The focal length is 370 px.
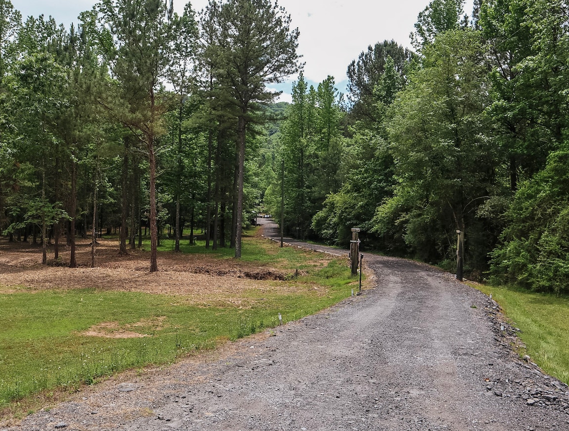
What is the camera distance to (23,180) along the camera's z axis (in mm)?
24635

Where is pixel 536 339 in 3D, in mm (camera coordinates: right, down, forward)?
(5911, 2914, 8680)

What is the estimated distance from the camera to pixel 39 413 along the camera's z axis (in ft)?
15.3

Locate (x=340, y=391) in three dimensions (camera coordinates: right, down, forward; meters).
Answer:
(0.80, 2.54, 5.37)

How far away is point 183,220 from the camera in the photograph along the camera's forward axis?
1861 inches

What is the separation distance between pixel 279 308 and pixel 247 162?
3023cm

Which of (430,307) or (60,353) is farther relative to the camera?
(430,307)

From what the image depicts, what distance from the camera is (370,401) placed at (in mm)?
5050

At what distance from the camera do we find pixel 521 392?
5394 mm

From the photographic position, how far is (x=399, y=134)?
2134 centimetres

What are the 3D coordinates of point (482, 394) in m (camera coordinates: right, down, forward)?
(2.82, 2.55, 5.28)

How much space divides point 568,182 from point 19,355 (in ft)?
59.8

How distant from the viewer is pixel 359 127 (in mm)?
38968

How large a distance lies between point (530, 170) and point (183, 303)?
1796 cm

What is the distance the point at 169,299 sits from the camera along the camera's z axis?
46.1 feet

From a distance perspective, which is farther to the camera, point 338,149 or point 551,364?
point 338,149

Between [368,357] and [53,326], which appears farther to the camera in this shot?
[53,326]

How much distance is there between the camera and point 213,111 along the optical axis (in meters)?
25.2

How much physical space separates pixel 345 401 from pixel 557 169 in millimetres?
14045

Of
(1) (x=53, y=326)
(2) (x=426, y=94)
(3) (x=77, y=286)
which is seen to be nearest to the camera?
(1) (x=53, y=326)

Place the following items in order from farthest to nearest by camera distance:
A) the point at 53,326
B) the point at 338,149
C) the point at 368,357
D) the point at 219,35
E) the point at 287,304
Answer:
the point at 338,149
the point at 219,35
the point at 287,304
the point at 53,326
the point at 368,357

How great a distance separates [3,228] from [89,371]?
146 feet

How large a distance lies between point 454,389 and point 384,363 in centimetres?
130
